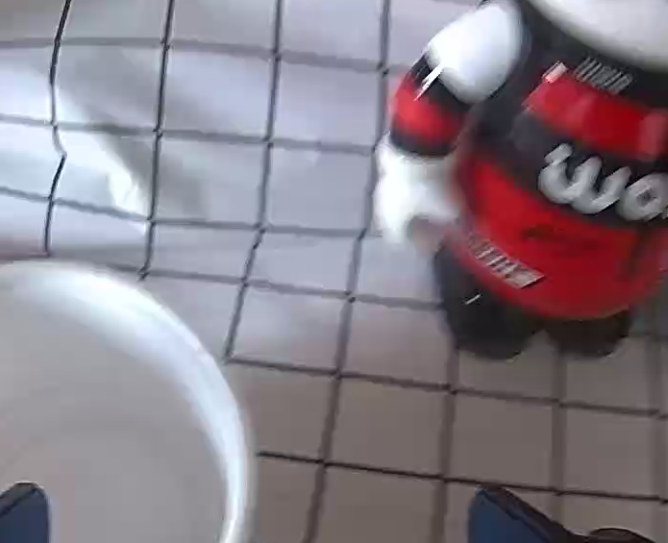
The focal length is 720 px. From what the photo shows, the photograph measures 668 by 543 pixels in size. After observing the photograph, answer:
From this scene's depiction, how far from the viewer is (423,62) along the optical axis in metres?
0.21

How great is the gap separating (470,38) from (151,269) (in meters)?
0.19

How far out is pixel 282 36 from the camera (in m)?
0.30

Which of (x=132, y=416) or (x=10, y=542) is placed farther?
(x=132, y=416)

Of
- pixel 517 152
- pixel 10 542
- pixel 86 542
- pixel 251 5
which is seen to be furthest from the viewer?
pixel 251 5

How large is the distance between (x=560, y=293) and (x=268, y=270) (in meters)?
0.14

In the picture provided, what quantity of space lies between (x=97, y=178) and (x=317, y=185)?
97mm

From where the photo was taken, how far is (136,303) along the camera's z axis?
8.72 inches

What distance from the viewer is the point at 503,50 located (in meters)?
0.19

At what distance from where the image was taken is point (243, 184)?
0.31 m

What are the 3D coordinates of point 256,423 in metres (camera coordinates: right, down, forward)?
(-0.031, 0.061, 0.286)

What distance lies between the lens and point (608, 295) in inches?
9.39

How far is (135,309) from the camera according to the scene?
8.70 inches

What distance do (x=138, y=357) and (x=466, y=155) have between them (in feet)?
0.41

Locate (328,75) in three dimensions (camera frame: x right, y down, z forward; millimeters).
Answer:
(-1, -86, 308)

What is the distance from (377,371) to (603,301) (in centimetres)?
10.2

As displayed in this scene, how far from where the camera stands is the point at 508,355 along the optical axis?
0.996ft

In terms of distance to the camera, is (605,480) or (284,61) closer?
(605,480)

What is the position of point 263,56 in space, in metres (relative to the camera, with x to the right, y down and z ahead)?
(-0.029, -0.094, 0.303)

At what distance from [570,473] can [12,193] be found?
0.27m

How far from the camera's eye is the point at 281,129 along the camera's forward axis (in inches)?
12.13

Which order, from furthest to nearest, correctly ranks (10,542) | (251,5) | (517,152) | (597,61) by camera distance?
(251,5) → (517,152) → (597,61) → (10,542)

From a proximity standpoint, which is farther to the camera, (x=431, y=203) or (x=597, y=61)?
(x=431, y=203)
